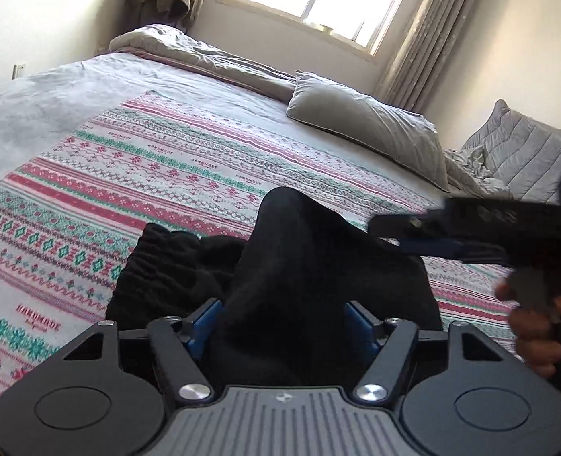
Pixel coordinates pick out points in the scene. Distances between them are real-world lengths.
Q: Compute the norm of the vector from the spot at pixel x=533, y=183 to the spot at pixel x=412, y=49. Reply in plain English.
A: Somewhere around 1597 mm.
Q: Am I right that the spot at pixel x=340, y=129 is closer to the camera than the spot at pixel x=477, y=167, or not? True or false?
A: true
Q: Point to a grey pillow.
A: x=361, y=126
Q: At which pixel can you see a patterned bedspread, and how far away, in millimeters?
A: x=140, y=169, 356 mm
